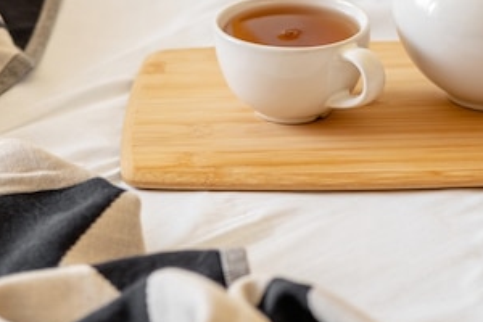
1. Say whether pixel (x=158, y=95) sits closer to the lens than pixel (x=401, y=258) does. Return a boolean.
false
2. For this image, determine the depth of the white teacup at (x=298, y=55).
around 1.31 metres
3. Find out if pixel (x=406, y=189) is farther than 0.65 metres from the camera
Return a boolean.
true
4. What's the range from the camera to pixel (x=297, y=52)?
around 1.31 metres
